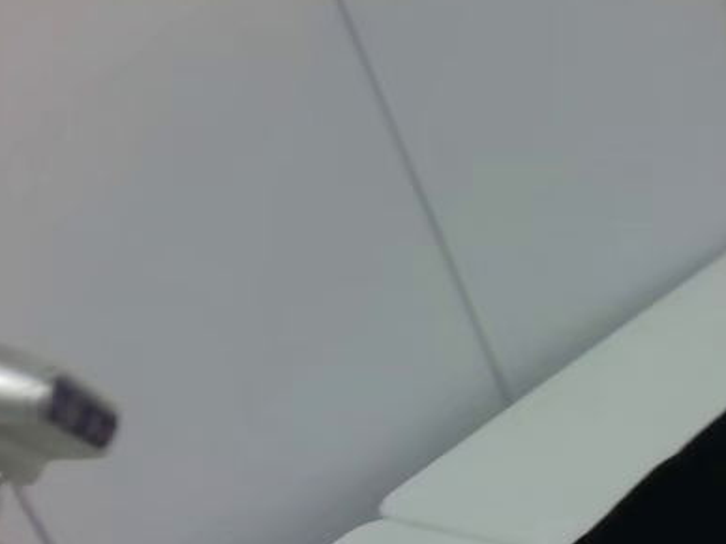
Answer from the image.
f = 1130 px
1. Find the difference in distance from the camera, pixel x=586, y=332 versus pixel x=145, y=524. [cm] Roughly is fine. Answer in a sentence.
My estimate is 18 centimetres.
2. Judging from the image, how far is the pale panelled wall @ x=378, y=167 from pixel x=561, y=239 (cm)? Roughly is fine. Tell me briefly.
About 20 centimetres apart.
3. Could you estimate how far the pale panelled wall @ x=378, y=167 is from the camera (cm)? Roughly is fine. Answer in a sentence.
I'd say 94 centimetres.
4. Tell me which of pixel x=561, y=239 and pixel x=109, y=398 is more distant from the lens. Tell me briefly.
Pixel x=561, y=239, by depth.
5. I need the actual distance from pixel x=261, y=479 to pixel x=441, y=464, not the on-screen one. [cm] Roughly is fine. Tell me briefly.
Straight line: 14 centimetres.
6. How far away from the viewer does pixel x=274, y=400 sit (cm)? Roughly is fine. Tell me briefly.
Somewhere near 90 centimetres.
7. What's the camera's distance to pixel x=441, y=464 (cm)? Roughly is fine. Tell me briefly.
Somewhere near 91 centimetres.
